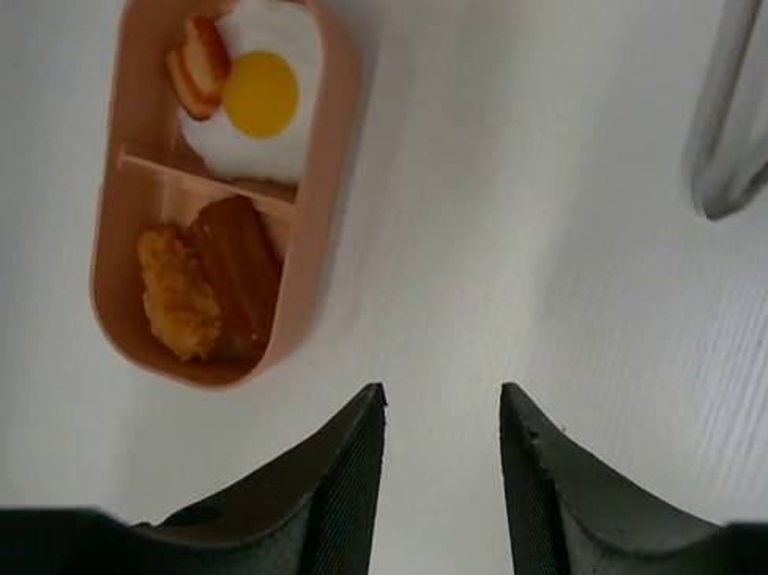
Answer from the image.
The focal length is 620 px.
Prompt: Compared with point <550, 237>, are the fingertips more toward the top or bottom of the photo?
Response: bottom

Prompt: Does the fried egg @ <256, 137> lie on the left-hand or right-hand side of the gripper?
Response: left

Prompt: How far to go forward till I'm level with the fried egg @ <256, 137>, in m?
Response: 0.171 meters

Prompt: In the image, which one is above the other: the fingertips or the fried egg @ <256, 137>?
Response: the fried egg @ <256, 137>

